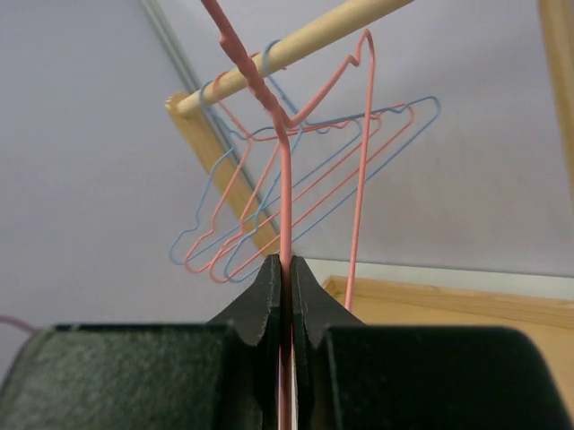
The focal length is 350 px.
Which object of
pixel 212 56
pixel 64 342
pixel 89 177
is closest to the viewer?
pixel 64 342

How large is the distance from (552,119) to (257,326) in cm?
60.8

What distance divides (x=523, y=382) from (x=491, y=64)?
0.609 metres

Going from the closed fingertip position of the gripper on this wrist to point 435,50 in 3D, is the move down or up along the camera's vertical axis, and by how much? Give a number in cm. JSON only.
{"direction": "up", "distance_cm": 28.5}

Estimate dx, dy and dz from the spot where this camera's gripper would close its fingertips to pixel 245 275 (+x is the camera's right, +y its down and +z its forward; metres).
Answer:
(-0.134, 0.150, 0.905)

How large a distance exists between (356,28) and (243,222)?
16.41 inches

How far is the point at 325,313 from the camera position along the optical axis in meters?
0.086

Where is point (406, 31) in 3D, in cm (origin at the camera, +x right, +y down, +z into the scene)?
(18.7, -30.1, 55.9)

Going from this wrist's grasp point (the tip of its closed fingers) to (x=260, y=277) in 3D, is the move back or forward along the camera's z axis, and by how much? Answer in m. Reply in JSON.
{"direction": "back", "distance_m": 0.032}

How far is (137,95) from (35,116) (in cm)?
22.3

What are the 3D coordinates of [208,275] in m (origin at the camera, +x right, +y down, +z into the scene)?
(-0.226, 0.156, 0.968)

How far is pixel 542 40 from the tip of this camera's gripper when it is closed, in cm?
53.2

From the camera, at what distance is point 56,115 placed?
72.8cm

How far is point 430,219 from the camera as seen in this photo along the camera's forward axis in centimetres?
75.0

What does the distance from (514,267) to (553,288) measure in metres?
0.077

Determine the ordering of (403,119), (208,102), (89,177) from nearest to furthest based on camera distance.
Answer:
(208,102)
(403,119)
(89,177)

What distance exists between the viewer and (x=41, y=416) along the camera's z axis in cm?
2.9

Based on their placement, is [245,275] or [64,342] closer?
[64,342]

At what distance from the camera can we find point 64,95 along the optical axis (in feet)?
2.418

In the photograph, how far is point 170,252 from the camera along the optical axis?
0.884 meters

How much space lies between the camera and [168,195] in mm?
894

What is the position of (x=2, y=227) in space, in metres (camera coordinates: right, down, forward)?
(-0.552, 0.017, 0.664)

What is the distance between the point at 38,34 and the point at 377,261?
91.5 centimetres

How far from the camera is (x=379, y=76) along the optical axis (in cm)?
62.9

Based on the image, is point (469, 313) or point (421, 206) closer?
point (469, 313)

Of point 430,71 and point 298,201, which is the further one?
point 298,201

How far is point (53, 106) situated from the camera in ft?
2.374
